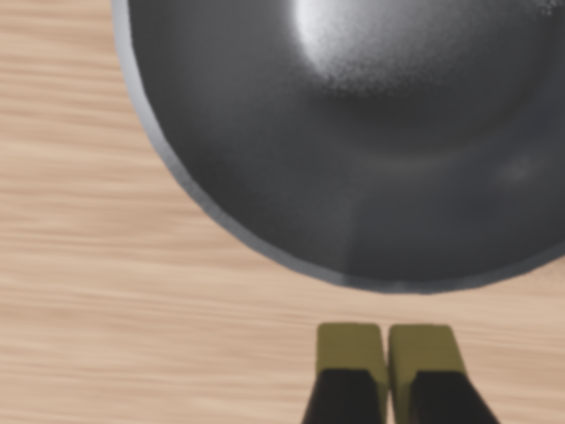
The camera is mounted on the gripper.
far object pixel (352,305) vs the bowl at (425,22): pixel (352,305)
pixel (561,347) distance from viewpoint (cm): 16.1
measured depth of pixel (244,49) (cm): 13.3
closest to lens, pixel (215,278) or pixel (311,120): pixel (311,120)
